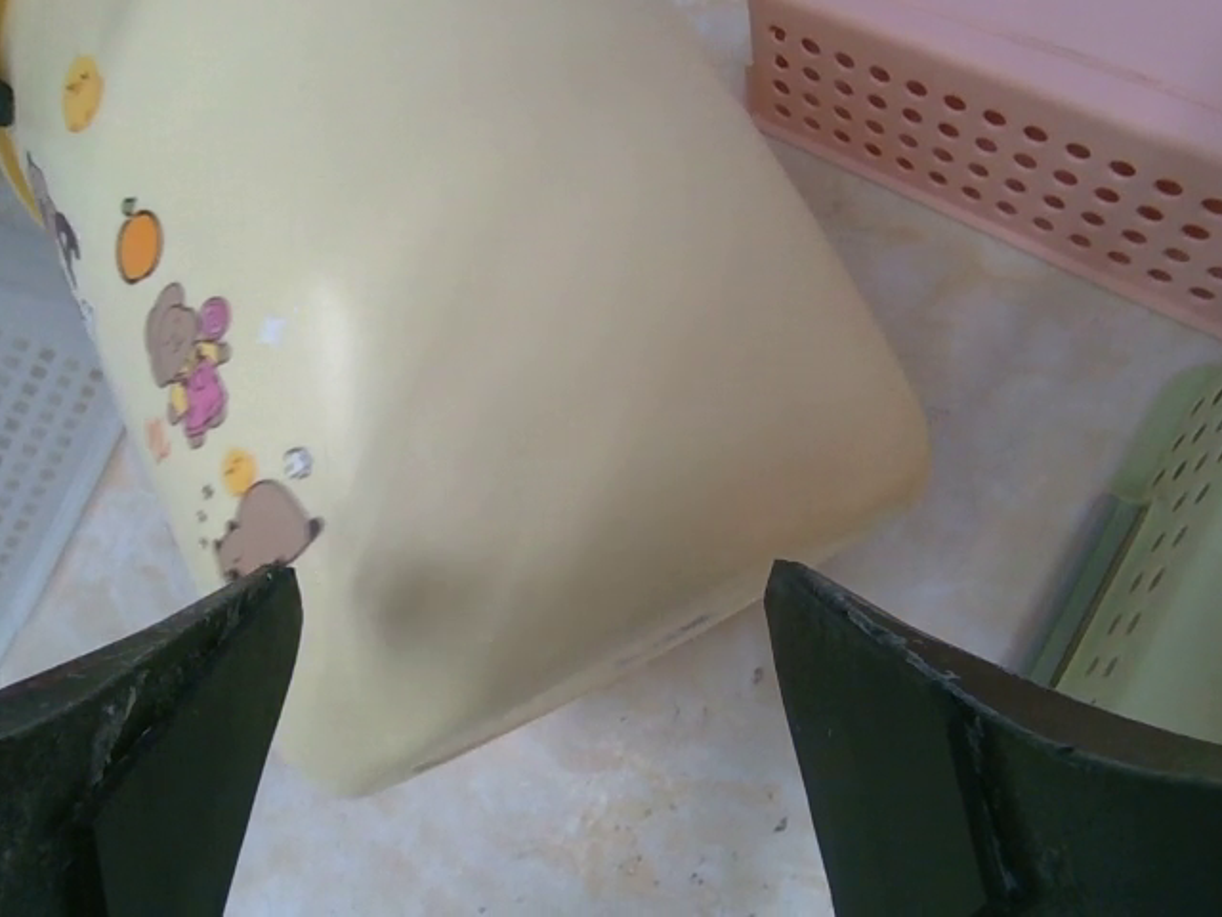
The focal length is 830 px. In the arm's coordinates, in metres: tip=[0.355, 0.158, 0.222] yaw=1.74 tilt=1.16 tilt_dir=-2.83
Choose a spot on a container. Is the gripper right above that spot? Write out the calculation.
Container: pixel (510, 386)
Spot straight below the gripper: (565, 590)
Gap right in the picture ~ -0.009 m
Gap up in the picture ~ 0.041 m
Picture right, in the arm's axes = (cos(yaw), sin(yaw)) = (cos(1.74), sin(1.74)) = (-0.168, 0.986)
Picture up, in the arm's axes = (-sin(yaw), cos(yaw)) = (-0.986, -0.168)
Move = gap right * picture right + gap up * picture up = -0.009 * (-0.168, 0.986) + 0.041 * (-0.986, -0.168) = (-0.039, -0.016) m
Target = tip + move = (0.355, 0.158) + (-0.039, -0.016) = (0.316, 0.142) m
Length of the move = sqrt((-0.039)**2 + (-0.016)**2) = 0.042 m
Lined up (within 0.02 m)? 0.042 >= 0.02, so no
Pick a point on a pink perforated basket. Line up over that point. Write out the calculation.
Pink perforated basket: pixel (1129, 132)
Spot straight below the gripper: (565, 590)
Gap right in the picture ~ 0.152 m
Gap up in the picture ~ 0.148 m
Picture right, in the arm's axes = (cos(yaw), sin(yaw)) = (cos(1.74), sin(1.74)) = (-0.168, 0.986)
Picture up, in the arm's axes = (-sin(yaw), cos(yaw)) = (-0.986, -0.168)
Move = gap right * picture right + gap up * picture up = 0.152 * (-0.168, 0.986) + 0.148 * (-0.986, -0.168) = (-0.171, 0.125) m
Target = tip + move = (0.355, 0.158) + (-0.171, 0.125) = (0.184, 0.283) m
Length of the move = sqrt((-0.171)**2 + 0.125**2) = 0.212 m
Lined up before the move (within 0.02 m)? 0.212 >= 0.02, so no
